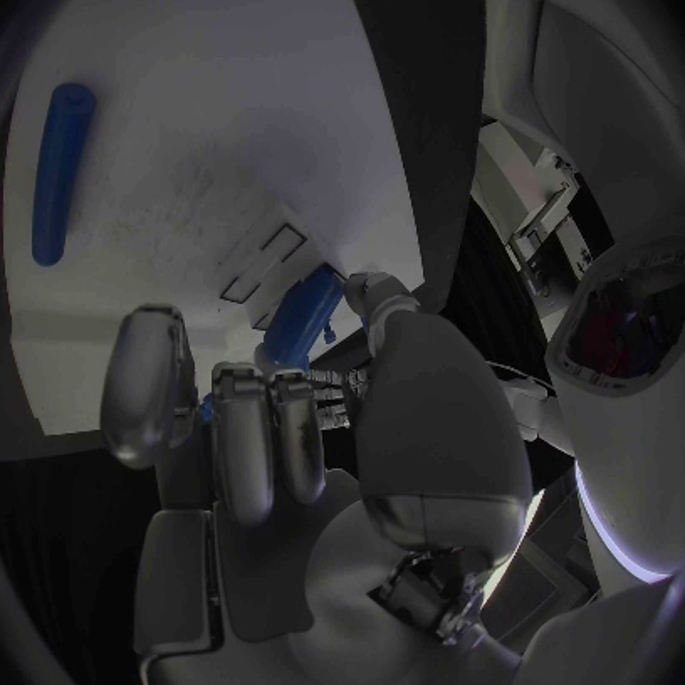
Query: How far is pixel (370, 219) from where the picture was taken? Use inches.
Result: 6.1 inches.
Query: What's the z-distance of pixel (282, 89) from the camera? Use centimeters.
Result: 6.3 centimeters.
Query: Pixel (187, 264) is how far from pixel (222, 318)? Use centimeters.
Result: 6.0 centimeters.
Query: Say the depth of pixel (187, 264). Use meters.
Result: 0.103 meters.
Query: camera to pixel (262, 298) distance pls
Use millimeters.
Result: 141 millimeters.
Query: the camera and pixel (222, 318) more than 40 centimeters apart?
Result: No.
